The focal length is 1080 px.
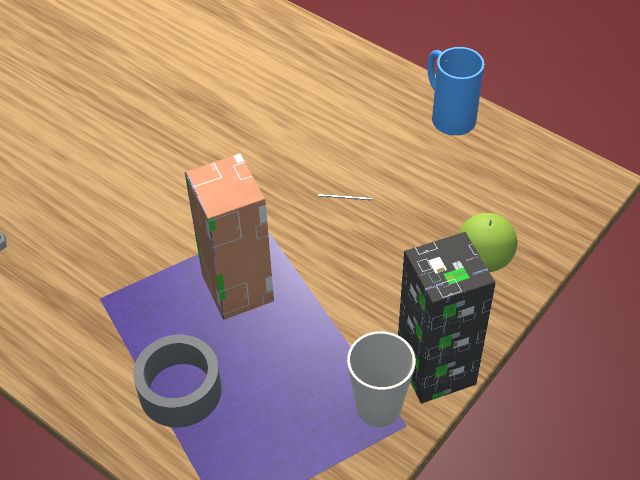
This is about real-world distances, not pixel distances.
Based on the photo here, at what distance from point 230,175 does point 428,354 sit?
0.307 m

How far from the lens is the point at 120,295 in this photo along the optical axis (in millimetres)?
1407

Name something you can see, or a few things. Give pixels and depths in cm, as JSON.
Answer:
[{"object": "cup", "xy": [380, 369], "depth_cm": 128.4}, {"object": "box", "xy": [445, 314], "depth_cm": 116.2}]

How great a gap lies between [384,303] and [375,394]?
0.210 m

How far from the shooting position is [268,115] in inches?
63.26

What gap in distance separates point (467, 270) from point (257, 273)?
294 mm

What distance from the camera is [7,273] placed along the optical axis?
56.41 inches

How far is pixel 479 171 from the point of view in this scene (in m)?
1.531

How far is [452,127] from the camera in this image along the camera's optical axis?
1.563 m

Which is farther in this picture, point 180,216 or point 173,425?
point 180,216

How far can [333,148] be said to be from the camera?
1.563 m

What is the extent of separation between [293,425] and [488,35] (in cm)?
174.5

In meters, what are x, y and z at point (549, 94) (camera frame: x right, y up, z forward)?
(0.563, 0.357, 2.655)

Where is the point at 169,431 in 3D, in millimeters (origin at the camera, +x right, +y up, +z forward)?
(-178, -227, 1284)

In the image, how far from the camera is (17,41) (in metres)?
1.718

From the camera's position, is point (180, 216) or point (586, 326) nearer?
point (180, 216)

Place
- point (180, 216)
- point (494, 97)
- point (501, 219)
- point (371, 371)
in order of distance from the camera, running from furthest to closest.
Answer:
1. point (494, 97)
2. point (180, 216)
3. point (501, 219)
4. point (371, 371)

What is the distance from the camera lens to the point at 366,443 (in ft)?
4.164
